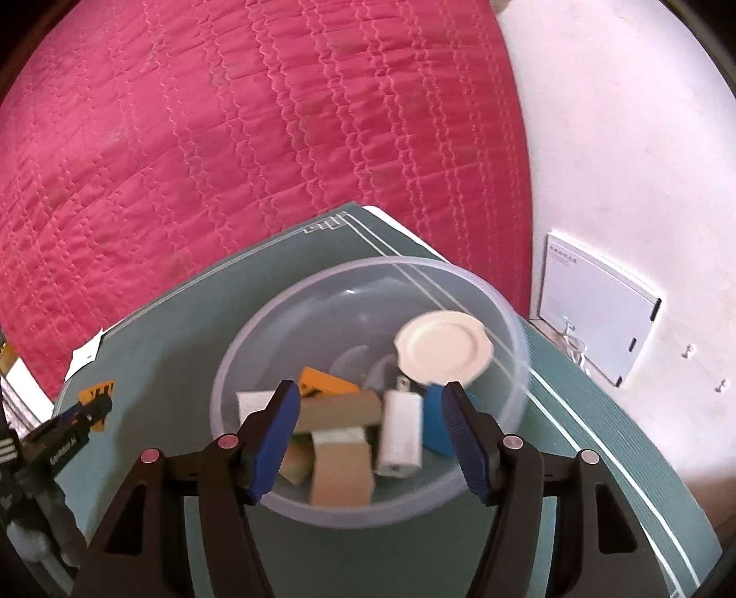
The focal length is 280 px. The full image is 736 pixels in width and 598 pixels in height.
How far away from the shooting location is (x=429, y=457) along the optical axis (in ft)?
0.49

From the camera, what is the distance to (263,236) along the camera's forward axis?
0.52 metres

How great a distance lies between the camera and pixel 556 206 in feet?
2.05

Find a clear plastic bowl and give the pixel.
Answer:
(258, 341)

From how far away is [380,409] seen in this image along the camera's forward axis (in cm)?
15.2

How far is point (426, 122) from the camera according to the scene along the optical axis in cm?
49.5

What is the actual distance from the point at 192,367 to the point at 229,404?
134 mm

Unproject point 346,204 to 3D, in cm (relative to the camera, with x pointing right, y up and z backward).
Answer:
(-4.5, 21.0, -53.0)

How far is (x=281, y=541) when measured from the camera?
0.12 metres

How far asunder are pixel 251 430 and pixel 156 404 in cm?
26.5

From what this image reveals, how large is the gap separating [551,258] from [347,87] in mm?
720

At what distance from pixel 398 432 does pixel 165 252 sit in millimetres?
566

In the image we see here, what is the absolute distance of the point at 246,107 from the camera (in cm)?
38.1

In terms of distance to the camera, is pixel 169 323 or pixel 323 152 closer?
pixel 169 323

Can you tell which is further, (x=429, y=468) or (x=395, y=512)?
(x=429, y=468)

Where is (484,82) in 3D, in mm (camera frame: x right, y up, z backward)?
(274, 543, -465)

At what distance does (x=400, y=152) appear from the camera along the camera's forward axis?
0.52 m

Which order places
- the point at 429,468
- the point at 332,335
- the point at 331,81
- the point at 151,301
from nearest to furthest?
1. the point at 429,468
2. the point at 332,335
3. the point at 331,81
4. the point at 151,301
